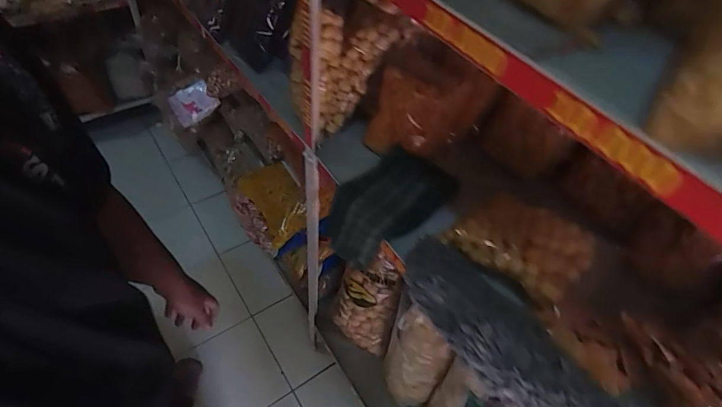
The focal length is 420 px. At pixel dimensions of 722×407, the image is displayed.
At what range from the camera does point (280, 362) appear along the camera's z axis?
137.3 centimetres

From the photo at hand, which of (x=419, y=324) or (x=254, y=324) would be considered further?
(x=254, y=324)

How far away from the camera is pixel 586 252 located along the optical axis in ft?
1.866

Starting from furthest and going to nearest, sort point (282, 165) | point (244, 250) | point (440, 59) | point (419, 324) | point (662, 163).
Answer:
point (244, 250), point (282, 165), point (419, 324), point (440, 59), point (662, 163)

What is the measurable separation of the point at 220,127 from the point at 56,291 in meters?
1.279

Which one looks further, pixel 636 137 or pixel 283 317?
pixel 283 317

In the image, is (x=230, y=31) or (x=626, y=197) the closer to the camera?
(x=626, y=197)

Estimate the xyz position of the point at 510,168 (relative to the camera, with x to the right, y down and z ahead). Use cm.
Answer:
(26.6, -6.3, 75.1)

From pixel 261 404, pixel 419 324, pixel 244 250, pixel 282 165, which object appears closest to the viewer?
pixel 419 324

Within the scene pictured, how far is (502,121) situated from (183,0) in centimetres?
79.6

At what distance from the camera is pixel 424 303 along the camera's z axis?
544 millimetres

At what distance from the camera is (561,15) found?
361 mm

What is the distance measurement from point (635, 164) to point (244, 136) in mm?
1076

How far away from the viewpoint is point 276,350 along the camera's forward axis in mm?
1398

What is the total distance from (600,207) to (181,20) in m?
1.364

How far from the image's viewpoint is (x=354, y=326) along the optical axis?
113.4 centimetres

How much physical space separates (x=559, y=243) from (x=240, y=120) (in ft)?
2.920

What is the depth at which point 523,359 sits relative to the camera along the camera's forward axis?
1.481ft

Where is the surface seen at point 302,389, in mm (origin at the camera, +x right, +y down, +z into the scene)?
(-184, 586, 1326)

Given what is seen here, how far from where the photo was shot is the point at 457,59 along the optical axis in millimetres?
686

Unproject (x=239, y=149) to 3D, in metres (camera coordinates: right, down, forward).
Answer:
(-0.343, -0.152, 1.190)

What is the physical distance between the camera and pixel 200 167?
1795mm

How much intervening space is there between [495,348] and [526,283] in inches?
4.49
